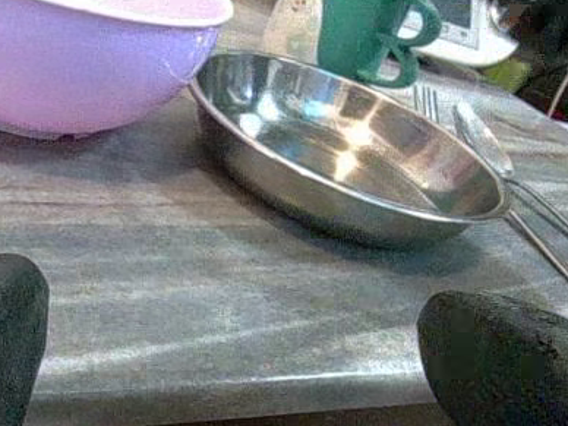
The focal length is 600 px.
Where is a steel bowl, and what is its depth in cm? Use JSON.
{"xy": [349, 144], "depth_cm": 31.0}
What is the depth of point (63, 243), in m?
0.187
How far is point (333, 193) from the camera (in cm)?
22.1
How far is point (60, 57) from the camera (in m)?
0.184
